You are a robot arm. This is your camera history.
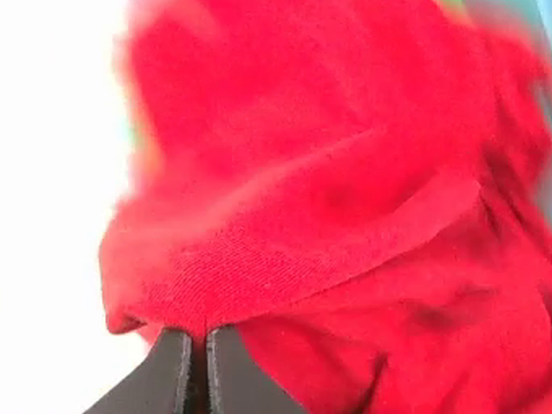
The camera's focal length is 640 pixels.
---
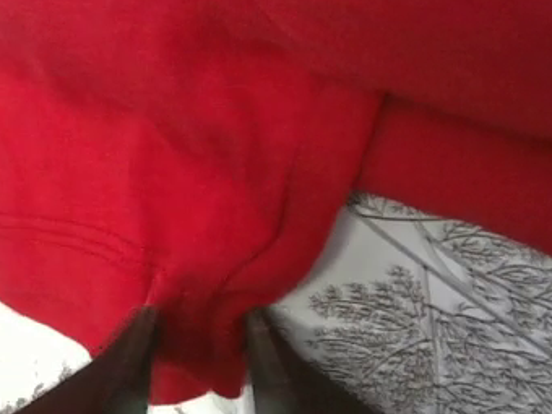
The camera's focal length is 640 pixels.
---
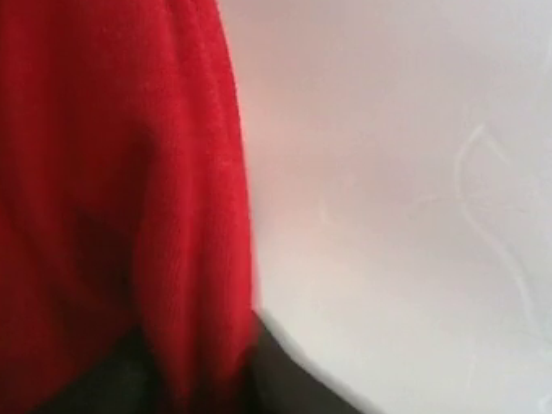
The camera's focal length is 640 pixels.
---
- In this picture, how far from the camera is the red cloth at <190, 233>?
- 10.9 centimeters
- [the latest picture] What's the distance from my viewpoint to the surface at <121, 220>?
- 12.1 centimeters
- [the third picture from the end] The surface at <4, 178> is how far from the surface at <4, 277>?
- 6.5 centimeters
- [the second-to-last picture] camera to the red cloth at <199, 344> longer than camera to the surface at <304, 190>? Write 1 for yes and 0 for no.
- 1
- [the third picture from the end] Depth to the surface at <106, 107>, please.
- 41.8 centimeters
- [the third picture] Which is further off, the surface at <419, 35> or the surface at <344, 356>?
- the surface at <344, 356>
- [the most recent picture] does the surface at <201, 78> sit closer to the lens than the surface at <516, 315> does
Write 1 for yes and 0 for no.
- 1
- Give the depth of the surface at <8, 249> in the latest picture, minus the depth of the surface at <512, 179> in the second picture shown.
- 2.2 centimeters
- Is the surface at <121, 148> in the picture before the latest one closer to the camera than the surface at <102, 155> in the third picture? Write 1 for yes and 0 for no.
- 0
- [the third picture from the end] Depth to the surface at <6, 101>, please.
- 40.9 centimeters
